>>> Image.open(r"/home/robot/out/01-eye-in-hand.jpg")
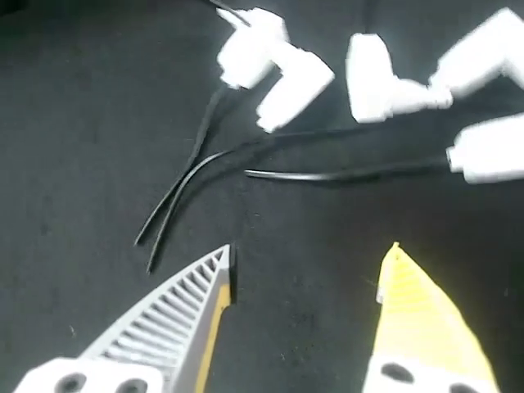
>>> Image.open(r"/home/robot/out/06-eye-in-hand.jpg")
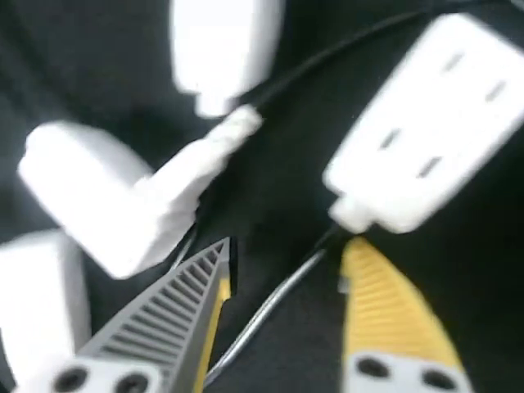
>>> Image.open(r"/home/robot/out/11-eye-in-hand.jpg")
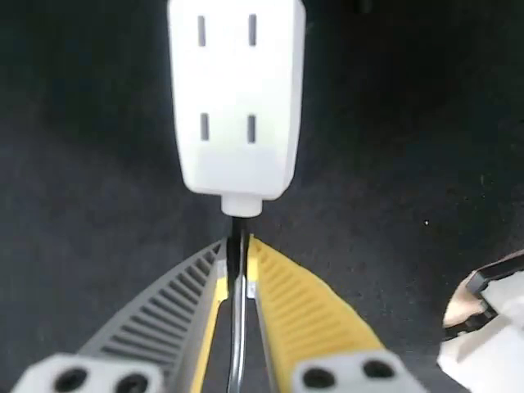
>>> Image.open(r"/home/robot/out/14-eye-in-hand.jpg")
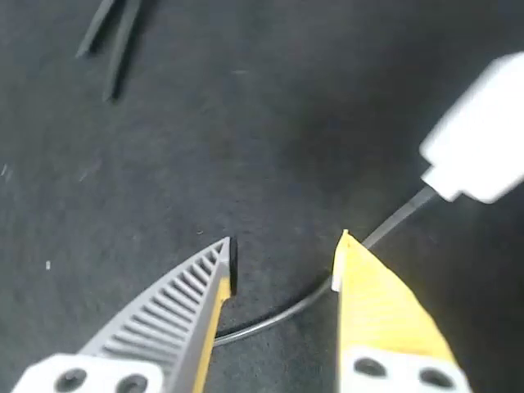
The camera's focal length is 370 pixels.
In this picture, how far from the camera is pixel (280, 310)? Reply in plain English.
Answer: Somewhere near 0.178 meters.
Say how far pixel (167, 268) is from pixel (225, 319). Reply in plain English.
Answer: Estimated: 0.038 meters.
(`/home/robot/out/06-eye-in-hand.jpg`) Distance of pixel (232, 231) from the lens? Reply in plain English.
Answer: Around 0.112 meters.
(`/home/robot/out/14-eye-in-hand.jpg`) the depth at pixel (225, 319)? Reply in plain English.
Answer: The camera is 0.181 meters from pixel (225, 319).
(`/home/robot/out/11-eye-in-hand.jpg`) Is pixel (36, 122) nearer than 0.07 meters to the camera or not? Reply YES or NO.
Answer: NO
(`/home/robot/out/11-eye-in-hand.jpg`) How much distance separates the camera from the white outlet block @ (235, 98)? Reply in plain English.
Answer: Its depth is about 0.090 meters.
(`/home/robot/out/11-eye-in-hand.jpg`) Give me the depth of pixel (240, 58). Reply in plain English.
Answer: It's about 0.086 meters away.
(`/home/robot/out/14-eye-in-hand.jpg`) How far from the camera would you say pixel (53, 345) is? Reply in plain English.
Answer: It's about 0.192 meters away.
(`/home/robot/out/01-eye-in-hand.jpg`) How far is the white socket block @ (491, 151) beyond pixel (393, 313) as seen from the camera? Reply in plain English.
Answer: That's about 0.124 meters.
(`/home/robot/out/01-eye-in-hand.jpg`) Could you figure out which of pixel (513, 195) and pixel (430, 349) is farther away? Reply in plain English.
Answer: Pixel (513, 195), it's more distant.
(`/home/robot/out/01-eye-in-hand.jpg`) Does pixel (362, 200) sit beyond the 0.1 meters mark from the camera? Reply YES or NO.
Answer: YES
